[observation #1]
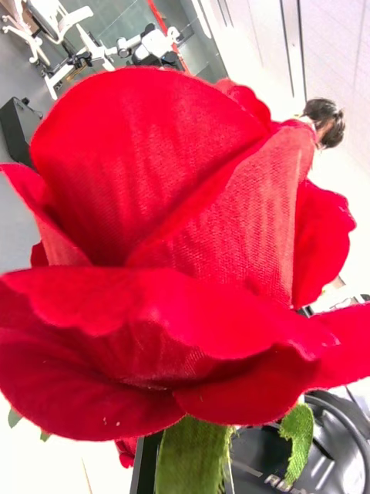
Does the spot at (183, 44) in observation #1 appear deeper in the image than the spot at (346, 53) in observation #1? Yes.
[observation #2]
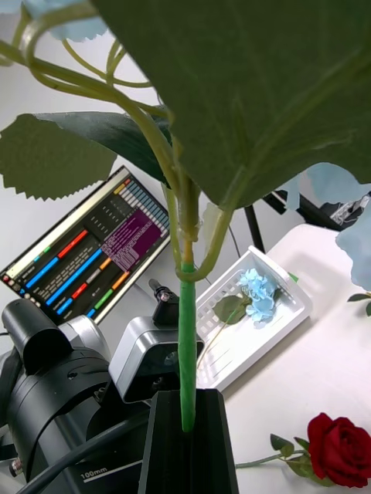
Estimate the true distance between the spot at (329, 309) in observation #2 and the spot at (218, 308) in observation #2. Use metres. 0.33
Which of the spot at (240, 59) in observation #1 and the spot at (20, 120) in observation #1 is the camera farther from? spot at (240, 59) in observation #1
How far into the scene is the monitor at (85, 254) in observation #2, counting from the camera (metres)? 1.95
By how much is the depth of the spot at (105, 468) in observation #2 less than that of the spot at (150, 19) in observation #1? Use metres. 4.90
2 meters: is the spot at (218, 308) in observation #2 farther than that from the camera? No.
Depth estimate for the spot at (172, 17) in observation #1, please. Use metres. 5.27
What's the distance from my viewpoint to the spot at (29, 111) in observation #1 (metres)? 2.52
